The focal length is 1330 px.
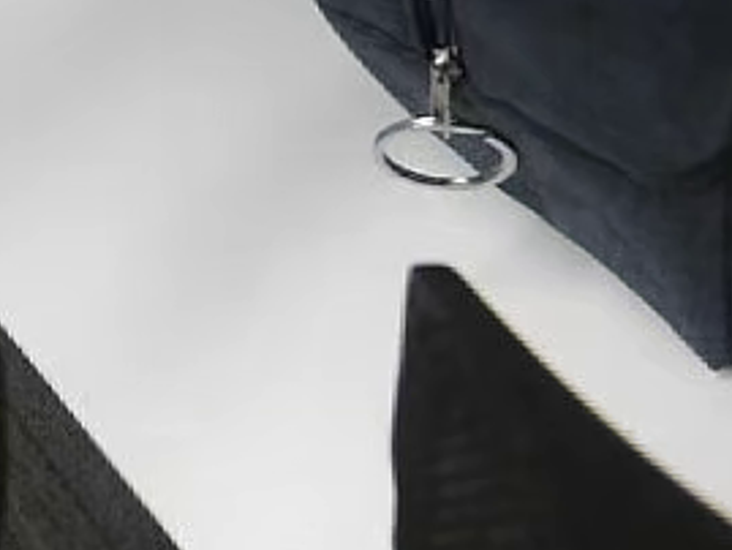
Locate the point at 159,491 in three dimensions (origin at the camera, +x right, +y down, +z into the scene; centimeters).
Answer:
(-5.3, 5.5, 34.9)

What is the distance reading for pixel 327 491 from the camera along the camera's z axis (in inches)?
13.23

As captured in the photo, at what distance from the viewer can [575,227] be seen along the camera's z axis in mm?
310

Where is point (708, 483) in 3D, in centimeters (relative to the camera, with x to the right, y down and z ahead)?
(7.3, 4.4, 31.3)

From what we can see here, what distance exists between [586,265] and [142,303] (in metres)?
0.12

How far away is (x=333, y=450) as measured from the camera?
1.112ft

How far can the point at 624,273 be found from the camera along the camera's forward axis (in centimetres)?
31.3

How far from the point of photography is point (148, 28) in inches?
15.47

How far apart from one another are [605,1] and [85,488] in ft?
3.50

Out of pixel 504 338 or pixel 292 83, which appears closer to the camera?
pixel 504 338

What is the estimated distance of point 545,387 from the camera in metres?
0.10

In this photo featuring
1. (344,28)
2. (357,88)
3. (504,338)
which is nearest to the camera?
(504,338)

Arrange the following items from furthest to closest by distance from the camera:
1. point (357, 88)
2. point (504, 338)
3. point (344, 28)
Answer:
point (357, 88) > point (344, 28) > point (504, 338)

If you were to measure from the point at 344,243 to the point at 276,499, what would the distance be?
67 millimetres

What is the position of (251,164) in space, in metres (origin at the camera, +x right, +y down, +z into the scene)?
(-0.031, -0.030, 0.370)

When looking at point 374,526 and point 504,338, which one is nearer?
point 504,338

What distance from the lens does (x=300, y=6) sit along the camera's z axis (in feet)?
1.25

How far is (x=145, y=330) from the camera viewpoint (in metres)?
0.36

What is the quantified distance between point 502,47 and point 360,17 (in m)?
0.05

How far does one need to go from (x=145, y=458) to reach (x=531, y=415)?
0.27 metres

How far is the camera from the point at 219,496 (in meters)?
0.34

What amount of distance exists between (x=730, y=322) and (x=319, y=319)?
0.10 meters
